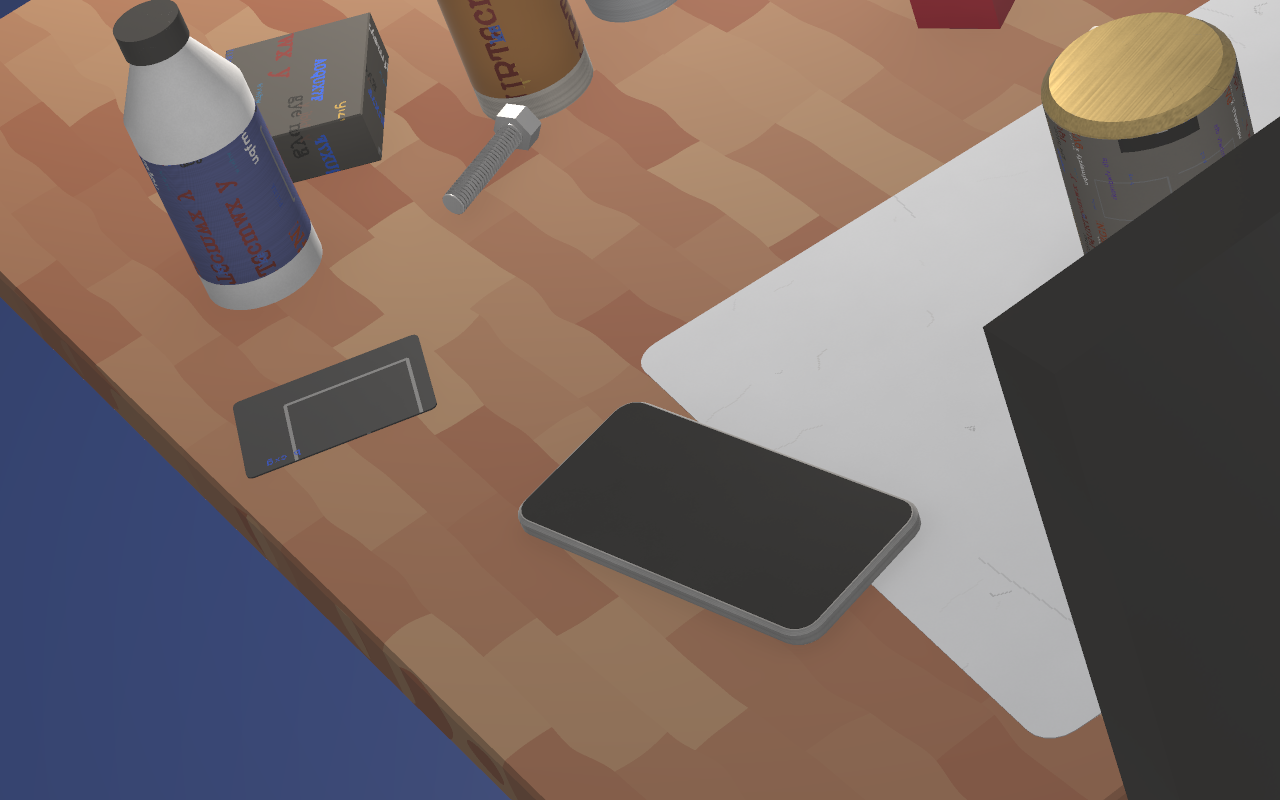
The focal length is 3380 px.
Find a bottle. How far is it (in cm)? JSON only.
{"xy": [213, 162], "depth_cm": 146.4}
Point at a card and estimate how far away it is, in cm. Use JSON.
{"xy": [333, 406], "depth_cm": 144.3}
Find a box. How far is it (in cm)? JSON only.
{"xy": [320, 94], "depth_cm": 157.7}
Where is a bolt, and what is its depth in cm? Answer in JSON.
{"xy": [494, 154], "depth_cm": 152.5}
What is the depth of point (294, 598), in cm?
240.9
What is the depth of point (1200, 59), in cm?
126.0
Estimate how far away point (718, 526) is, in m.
1.30
